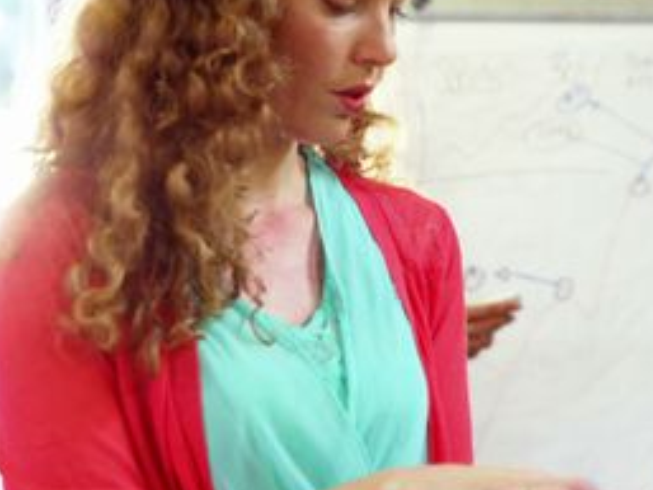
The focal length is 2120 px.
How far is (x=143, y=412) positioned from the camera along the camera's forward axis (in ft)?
5.06

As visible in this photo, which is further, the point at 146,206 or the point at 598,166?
the point at 598,166

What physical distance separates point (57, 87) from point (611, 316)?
4.66 ft

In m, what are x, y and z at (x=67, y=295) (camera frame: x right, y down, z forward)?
(-0.18, 0.04, 1.52)

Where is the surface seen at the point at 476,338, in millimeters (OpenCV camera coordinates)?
(198, 124, 2792)

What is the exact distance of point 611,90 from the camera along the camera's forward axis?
9.71 ft

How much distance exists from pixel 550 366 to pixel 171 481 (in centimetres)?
140

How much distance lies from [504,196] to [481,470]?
4.87ft

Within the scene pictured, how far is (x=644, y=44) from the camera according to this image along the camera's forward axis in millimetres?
2983

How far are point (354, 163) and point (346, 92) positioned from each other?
0.52 feet

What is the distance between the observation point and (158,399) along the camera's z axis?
1.53 meters

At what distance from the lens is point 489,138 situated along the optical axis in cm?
295

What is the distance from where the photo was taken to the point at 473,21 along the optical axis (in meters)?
3.02

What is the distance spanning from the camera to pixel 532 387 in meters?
2.88

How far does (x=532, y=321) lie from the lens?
9.51 ft

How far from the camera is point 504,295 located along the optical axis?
2912mm

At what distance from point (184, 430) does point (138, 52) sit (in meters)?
0.29

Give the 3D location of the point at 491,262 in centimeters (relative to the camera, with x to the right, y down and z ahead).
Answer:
(23, 2, 292)

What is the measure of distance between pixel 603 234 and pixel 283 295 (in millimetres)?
1333

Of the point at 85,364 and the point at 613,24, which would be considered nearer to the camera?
the point at 85,364

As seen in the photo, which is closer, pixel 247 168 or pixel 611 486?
pixel 247 168
